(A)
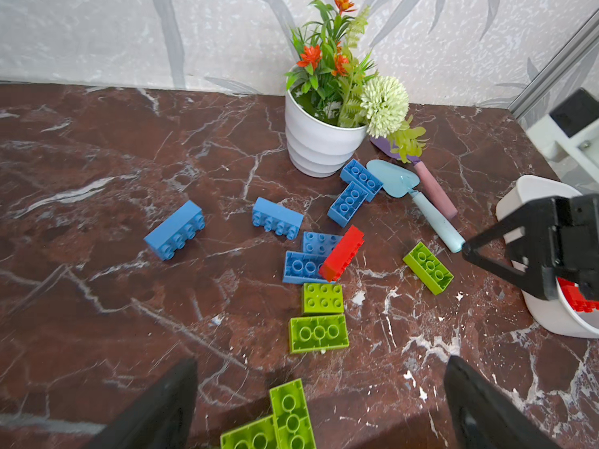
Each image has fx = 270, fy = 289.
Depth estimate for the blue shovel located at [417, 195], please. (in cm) Approximately 42.1 centimetres
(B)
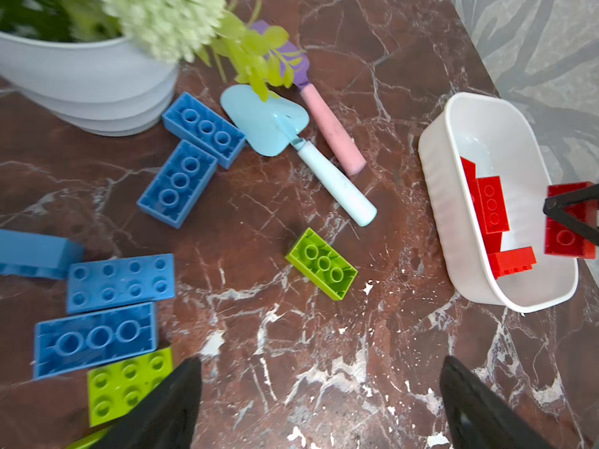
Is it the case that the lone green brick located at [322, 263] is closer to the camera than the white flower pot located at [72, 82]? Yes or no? No
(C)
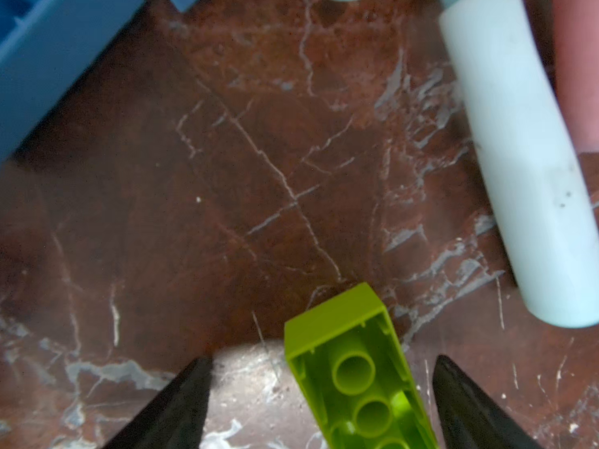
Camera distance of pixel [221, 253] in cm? Approximately 9.5 centimetres
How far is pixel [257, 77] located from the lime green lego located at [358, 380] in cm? Approximately 9.3 centimetres
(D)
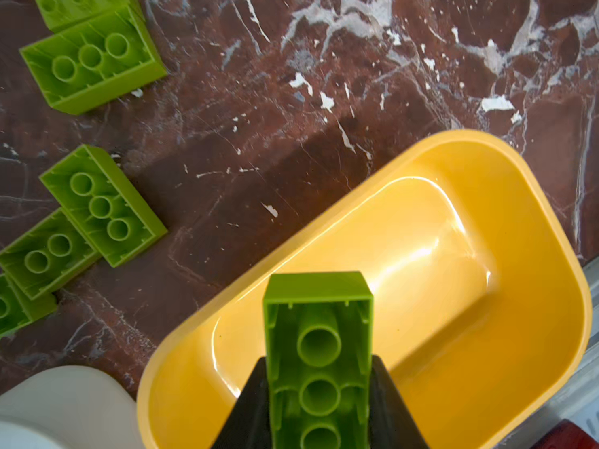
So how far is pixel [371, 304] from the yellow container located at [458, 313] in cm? Approximately 17.7 centimetres
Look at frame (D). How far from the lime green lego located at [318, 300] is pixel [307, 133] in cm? Approximately 14.4 centimetres
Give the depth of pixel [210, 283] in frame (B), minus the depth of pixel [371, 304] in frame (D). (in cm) 17.0 centimetres
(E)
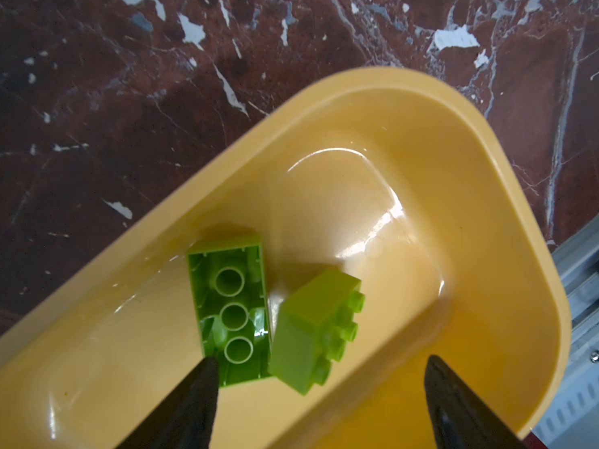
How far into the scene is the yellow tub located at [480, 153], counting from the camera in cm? Approximately 8.5 centimetres
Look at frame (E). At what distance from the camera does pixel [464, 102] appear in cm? Approximately 8.0 centimetres
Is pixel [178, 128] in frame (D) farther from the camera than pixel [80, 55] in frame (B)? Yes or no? Yes
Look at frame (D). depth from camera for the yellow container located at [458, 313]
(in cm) Approximately 20.8 centimetres
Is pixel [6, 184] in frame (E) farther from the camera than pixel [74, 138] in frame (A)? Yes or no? No
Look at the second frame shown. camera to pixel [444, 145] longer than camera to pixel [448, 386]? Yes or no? Yes
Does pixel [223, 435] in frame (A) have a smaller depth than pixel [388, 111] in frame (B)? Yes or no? Yes
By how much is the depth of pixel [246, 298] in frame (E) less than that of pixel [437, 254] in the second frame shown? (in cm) 20.0 centimetres
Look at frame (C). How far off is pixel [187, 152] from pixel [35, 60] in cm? Approximately 3.6 centimetres
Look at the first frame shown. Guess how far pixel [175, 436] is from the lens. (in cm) Approximately 8.7 centimetres
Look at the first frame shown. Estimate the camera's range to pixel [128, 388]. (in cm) Approximately 27.3 centimetres
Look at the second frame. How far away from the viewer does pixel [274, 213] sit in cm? Approximately 27.6 centimetres
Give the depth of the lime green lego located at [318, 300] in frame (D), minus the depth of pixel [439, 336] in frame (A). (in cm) -27.1 centimetres
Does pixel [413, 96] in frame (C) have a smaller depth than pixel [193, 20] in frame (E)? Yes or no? Yes
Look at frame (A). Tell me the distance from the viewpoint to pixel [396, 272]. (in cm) Approximately 38.0 centimetres
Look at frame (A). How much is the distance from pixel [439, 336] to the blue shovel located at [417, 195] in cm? Approximately 19.6 centimetres
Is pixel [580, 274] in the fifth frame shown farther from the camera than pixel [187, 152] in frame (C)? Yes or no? Yes
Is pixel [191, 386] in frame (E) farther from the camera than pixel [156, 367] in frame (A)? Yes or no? No
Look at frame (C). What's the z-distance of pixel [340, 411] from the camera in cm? Approximately 8.3 centimetres
